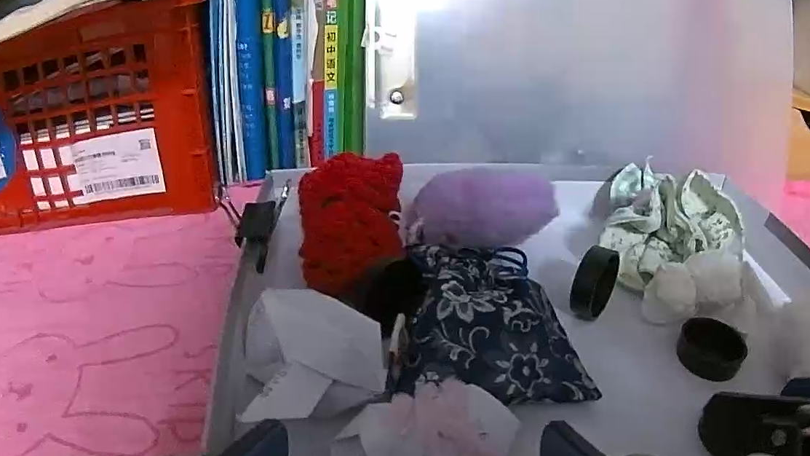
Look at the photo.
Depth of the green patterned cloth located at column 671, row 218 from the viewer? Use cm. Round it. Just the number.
26

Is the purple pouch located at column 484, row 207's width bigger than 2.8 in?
Nope.

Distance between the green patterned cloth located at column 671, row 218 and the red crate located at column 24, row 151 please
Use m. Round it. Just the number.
0.40

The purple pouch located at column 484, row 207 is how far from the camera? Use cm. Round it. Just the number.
24

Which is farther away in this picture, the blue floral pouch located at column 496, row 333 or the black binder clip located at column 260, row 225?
black binder clip

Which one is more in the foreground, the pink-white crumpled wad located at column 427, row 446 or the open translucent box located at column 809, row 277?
pink-white crumpled wad

